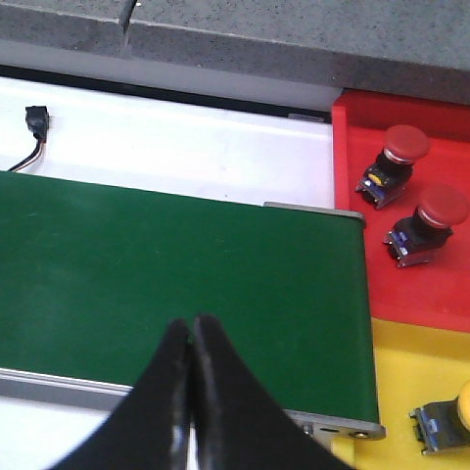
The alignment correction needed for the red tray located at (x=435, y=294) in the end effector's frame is 8 inches right and 5 inches down.
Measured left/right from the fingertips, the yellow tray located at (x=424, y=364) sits 7 inches right.
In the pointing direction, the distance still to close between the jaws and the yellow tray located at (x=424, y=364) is 9 inches.
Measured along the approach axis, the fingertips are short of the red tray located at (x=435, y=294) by 10 inches.
